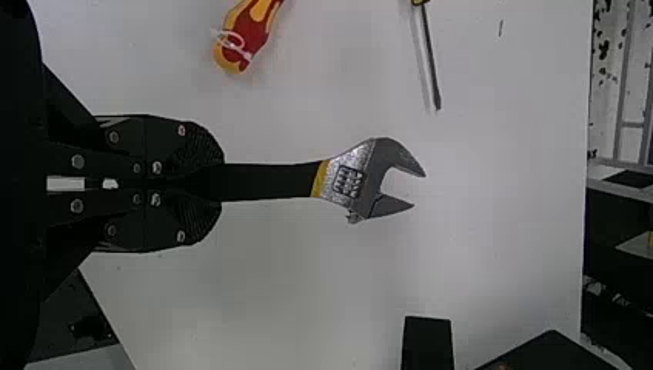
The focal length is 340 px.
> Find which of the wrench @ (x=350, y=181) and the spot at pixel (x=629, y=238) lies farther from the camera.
the spot at pixel (x=629, y=238)
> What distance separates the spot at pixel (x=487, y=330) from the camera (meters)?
0.471 m
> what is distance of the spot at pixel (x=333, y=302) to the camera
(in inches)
14.5 in
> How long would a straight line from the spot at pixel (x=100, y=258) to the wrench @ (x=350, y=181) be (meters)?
0.228 m
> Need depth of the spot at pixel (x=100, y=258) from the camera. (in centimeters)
27.8 cm
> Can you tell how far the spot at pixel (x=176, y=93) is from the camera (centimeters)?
26.7 cm
